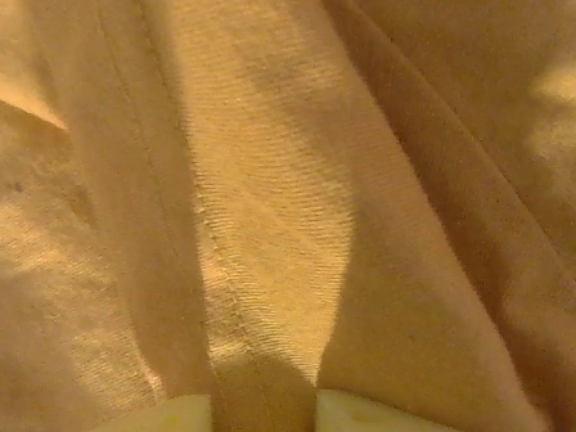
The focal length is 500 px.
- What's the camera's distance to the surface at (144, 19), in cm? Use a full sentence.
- The surface at (144, 19) lies at roughly 8.2cm from the camera.
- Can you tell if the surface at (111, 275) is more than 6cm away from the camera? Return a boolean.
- true
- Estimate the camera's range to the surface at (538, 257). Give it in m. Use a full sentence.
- The distance between the lens and the surface at (538, 257) is 0.087m.
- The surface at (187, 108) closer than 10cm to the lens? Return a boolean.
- true
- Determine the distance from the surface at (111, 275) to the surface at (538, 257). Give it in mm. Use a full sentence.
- Going straight from the surface at (111, 275) to the surface at (538, 257) covers 78mm.
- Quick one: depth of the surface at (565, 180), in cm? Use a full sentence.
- From the viewpoint of this photo, the surface at (565, 180) is 8.6cm away.
